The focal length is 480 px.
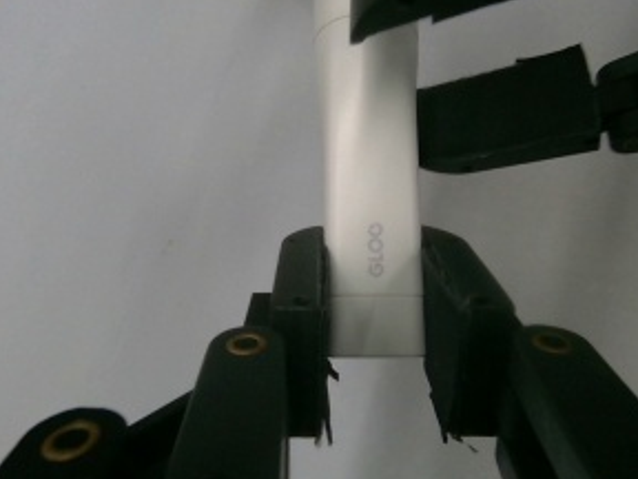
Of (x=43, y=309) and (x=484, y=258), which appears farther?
(x=43, y=309)

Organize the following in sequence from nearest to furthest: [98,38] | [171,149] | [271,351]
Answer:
1. [271,351]
2. [171,149]
3. [98,38]

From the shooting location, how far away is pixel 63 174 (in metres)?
0.264

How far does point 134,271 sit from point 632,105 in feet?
0.727

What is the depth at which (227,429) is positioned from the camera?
52 mm

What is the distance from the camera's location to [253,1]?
0.893 feet

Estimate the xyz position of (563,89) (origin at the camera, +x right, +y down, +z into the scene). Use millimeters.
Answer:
(55, -34, 108)

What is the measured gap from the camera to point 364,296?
8.3 centimetres

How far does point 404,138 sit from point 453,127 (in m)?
0.037

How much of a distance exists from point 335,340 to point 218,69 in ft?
0.728

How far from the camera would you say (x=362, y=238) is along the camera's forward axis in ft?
0.275

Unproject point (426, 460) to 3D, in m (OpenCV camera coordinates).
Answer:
(0.047, 0.097, 0.211)

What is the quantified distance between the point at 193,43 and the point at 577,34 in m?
0.205

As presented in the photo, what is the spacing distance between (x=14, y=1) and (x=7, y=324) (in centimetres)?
19.8

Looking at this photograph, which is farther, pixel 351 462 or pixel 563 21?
pixel 563 21

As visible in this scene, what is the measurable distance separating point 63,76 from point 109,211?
91 mm

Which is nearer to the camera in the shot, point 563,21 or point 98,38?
point 563,21

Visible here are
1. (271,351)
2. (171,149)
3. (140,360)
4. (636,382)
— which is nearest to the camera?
(271,351)

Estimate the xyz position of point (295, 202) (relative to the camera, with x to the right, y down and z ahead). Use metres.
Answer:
(-0.012, -0.018, 0.244)

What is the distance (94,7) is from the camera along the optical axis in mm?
285

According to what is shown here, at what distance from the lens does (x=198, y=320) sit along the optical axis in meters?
0.237

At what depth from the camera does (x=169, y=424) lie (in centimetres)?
6.4

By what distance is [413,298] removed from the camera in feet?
0.272
